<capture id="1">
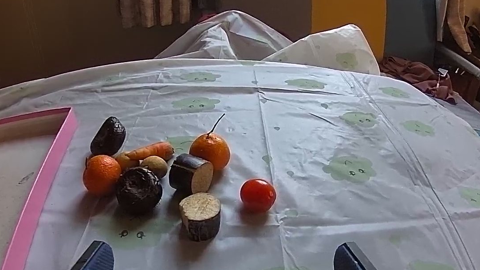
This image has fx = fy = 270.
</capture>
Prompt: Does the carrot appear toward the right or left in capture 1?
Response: left

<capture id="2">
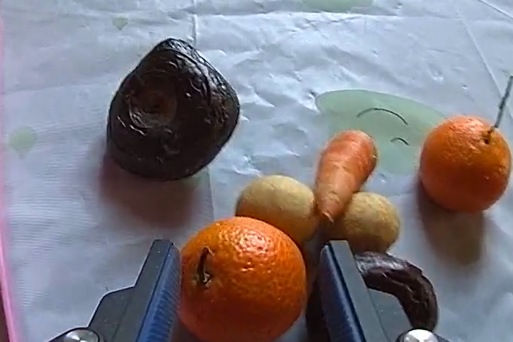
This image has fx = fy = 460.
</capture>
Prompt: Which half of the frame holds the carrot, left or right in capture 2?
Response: right

